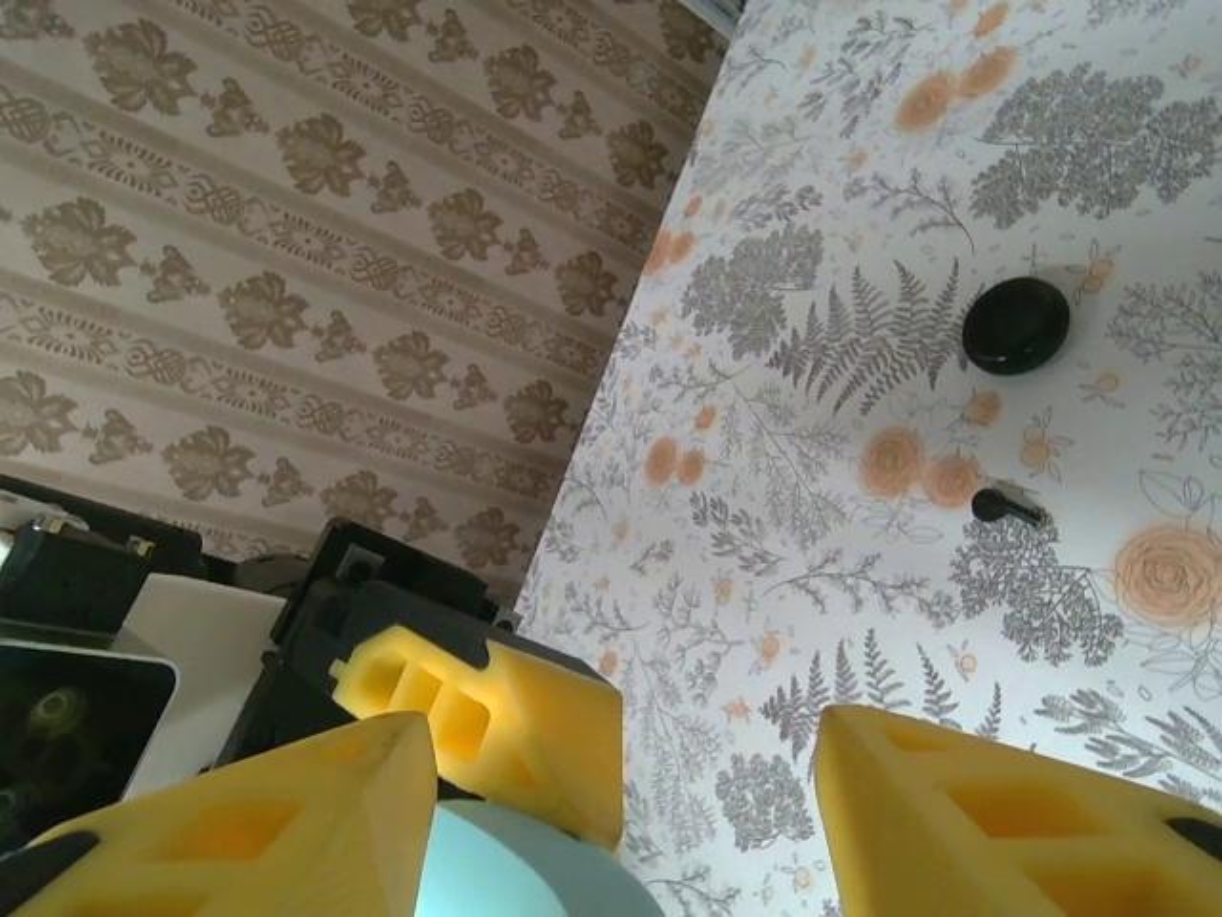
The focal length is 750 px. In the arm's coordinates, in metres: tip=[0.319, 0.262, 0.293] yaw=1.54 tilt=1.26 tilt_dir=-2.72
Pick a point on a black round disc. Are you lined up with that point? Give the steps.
Black round disc: at (1016, 325)
Where the gripper would land, going straight down: right of the picture
Offset right in the picture ≈ -0.015 m
Offset up in the picture ≈ 0.224 m
Picture right, in the arm's axes = (cos(yaw), sin(yaw)) = (cos(1.54), sin(1.54)) = (0.031, 1.000)
Picture up, in the arm's axes = (-sin(yaw), cos(yaw)) = (-1.000, 0.031)
Move = offset right × picture right + offset up × picture up = -0.015 × (0.031, 1.000) + 0.224 × (-1.000, 0.031) = (-0.224, -0.008) m
New position = tip + move = (0.319, 0.262) + (-0.224, -0.008) = (0.095, 0.254) m
Length of the move = √((-0.224)² + (-0.008)²) = 0.224 m
Lined up (within 0.02 m)? 0.224 ≥ 0.02, so no
